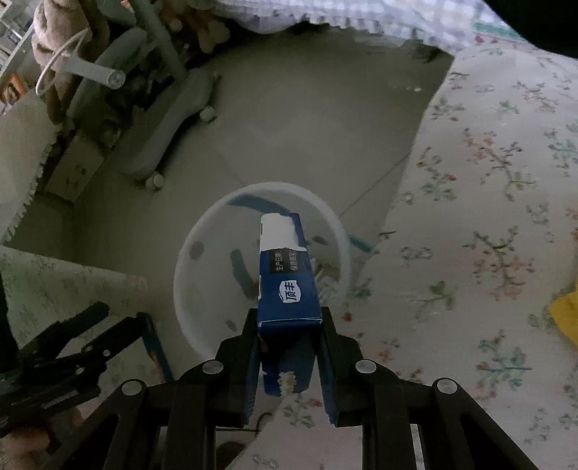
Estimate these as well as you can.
Estimate the true distance between the spot at pixel (432, 373) and the spot at pixel (412, 326). Use cm. Roughly is fine. Reply in plain English.
Best guess: 4 cm.
How far into the scene is the spot at pixel (439, 197), counting from the camera? Use cm. Roughly is fine. Reply in plain English.
16 cm.
Need depth of the spot at pixel (246, 177) from the camera. Use cm. Roughly is fine. Reply in plain English.
Maybe 72 cm.
Which is further off, the spot at pixel (323, 375) or the spot at pixel (432, 373)? Reply in plain English.
The spot at pixel (432, 373) is farther.
Now determine: the spot at pixel (412, 326) or the spot at pixel (183, 306), which is farther from the camera? Reply in plain English.
The spot at pixel (183, 306) is further away.
